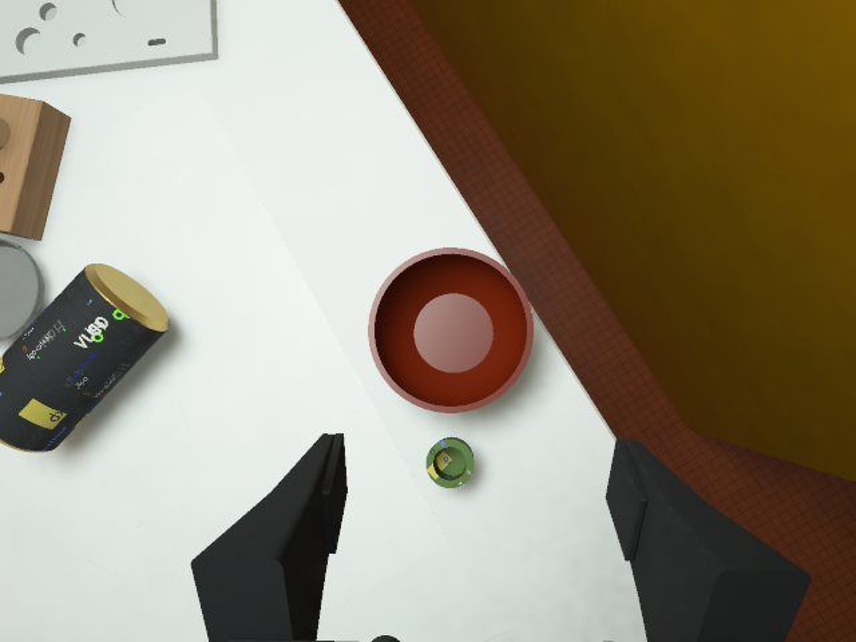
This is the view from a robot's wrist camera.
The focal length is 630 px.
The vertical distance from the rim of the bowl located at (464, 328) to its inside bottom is 3.9 centimeters.
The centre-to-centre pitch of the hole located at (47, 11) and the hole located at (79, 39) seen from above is 3.5 centimeters.
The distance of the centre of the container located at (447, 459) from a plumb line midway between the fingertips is 4.5 centimeters.
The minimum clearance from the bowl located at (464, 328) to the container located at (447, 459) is 2.1 centimeters.
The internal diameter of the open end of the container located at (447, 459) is 2.2 centimeters.
